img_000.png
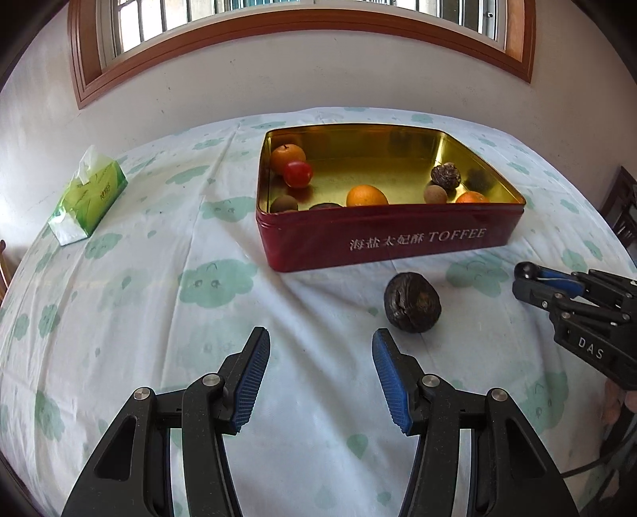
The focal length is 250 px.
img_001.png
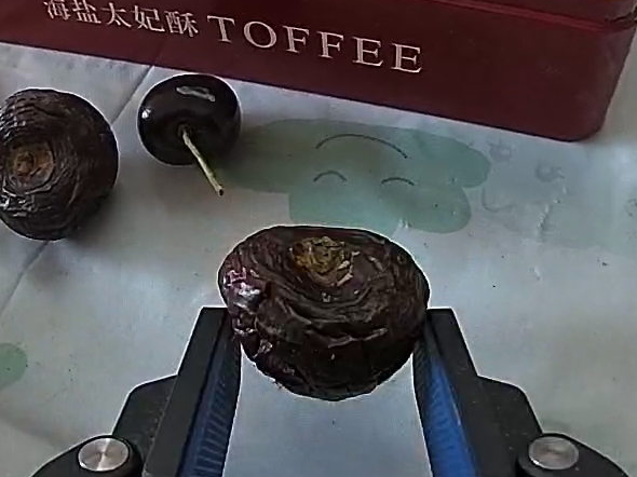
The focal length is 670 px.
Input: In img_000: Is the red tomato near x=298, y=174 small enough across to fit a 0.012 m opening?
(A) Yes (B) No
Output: B
